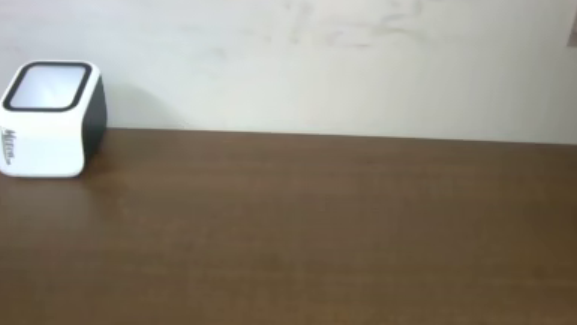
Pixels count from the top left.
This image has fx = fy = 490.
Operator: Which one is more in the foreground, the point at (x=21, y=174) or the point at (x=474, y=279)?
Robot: Looks like the point at (x=474, y=279).
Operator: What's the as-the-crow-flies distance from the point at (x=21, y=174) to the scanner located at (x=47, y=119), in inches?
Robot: About 2.6 inches apart.
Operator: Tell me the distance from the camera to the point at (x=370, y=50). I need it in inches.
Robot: It's 22.8 inches away.
